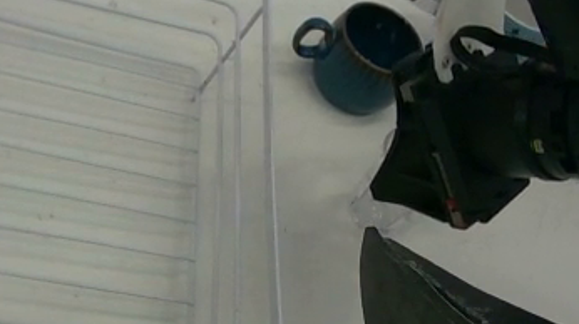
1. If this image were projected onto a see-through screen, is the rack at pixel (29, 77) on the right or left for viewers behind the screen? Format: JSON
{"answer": "right"}
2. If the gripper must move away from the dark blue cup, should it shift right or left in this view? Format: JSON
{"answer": "left"}
